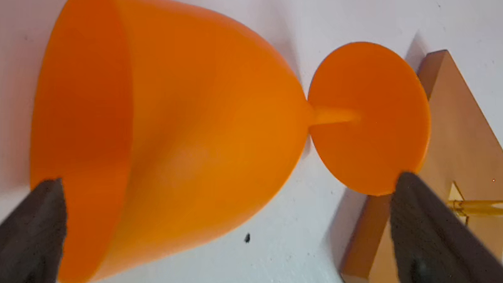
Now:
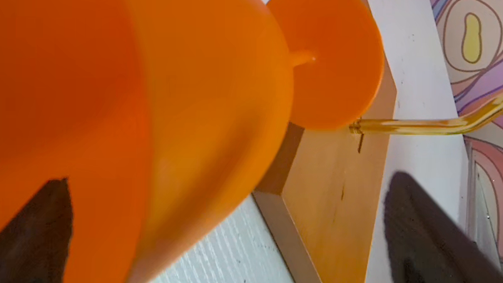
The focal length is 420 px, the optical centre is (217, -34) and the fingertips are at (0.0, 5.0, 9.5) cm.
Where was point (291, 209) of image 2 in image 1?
out of view
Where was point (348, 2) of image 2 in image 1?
[393, 61]
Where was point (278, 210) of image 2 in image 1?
out of view
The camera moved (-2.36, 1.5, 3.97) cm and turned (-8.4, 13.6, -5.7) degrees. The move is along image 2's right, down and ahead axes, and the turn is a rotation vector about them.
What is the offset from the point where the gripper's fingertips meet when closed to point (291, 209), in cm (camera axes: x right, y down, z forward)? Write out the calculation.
Same point in image 1: out of view, so can't triangulate
Estimated depth ≈ 22.6 cm
Right of the camera ≈ 4.0 cm
Down from the camera ≈ 12.3 cm
Offset = (right, down, depth) − fingertips = (4.0, 12.3, 22.6) − (0.0, 5.0, 9.5) = (4.0, 7.3, 13.1) cm
Between the fingers? no
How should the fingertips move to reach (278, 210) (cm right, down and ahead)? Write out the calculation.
Same point in image 1: out of view, so can't triangulate
Estimated depth ≈ 22.6 cm
Right of the camera ≈ 3.2 cm
Down from the camera ≈ 12.3 cm
Offset = (right, down, depth) − fingertips = (3.2, 12.3, 22.6) − (0.0, 5.0, 9.5) = (3.2, 7.3, 13.1) cm
Between the fingers? no
